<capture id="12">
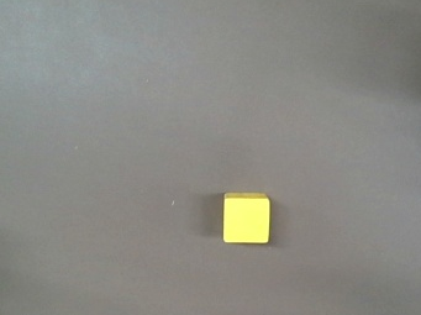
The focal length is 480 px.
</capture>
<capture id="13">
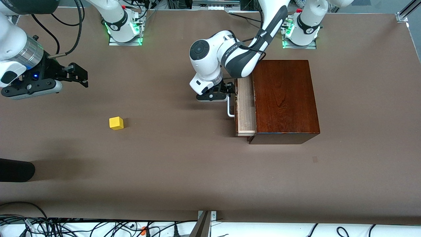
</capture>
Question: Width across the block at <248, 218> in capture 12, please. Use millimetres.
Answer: Roughly 52 mm

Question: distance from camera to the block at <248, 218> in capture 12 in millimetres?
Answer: Roughly 519 mm

